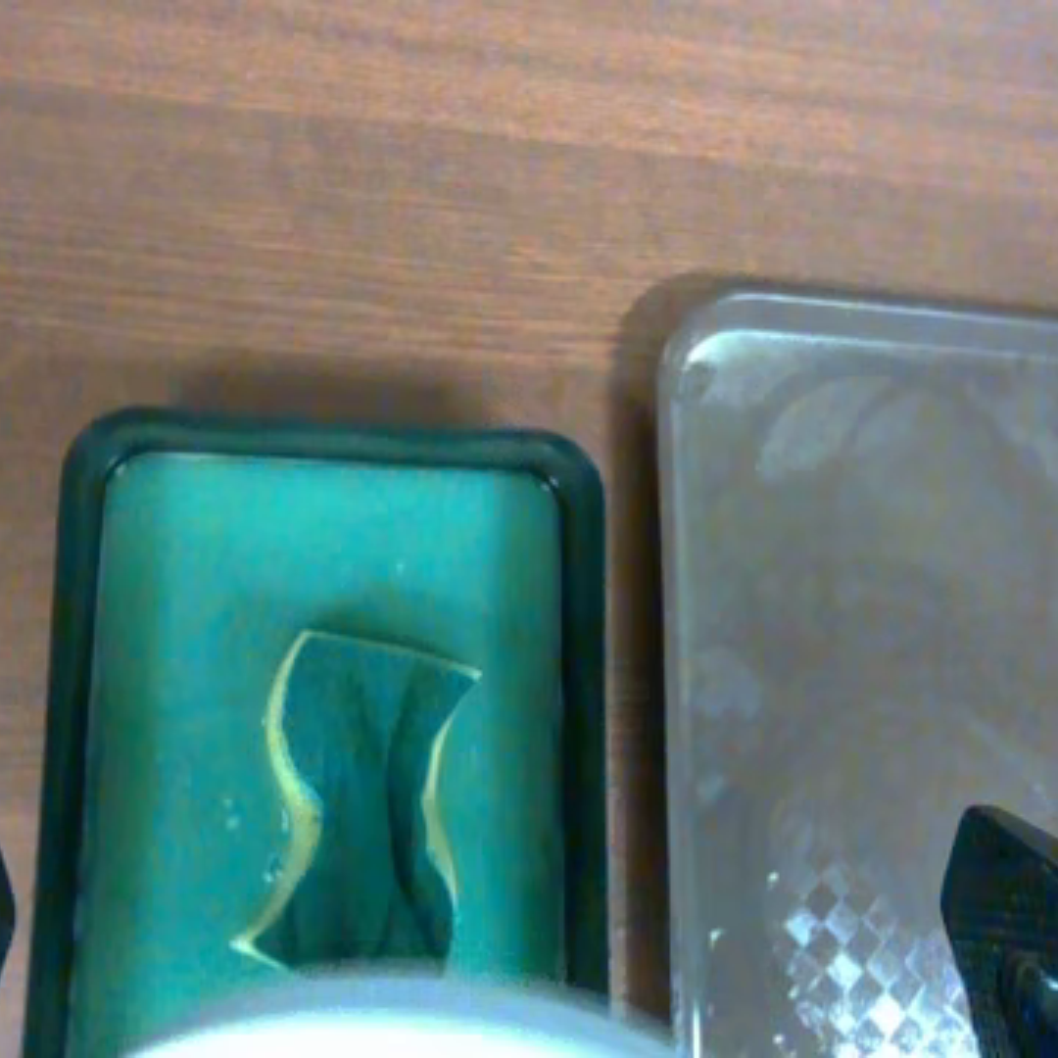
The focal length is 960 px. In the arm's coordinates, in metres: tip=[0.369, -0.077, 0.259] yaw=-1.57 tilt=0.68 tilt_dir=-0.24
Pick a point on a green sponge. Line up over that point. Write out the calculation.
Green sponge: pixel (351, 792)
Going straight down, the gripper lands at: (346, 764)
Error right in the image ~ 0.002 m
Error up in the image ~ -0.009 m
Image right, in the arm's axes = (cos(yaw), sin(yaw)) = (cos(-1.57), sin(-1.57)) = (0.001, -1.000)
Image up, in the arm's axes = (-sin(yaw), cos(yaw)) = (1.000, 0.001)
Move = error right * image right + error up * image up = 0.002 * (0.001, -1.000) + (-0.009) * (1.000, 0.001) = (-0.009, -0.002) m
Target = tip + move = (0.369, -0.077) + (-0.009, -0.002) = (0.360, -0.079) m
Length of the move = sqrt((-0.009)**2 + (-0.002)**2) = 0.009 m
Already lined up (within 0.02 m)? 0.009 < 0.02, so yes
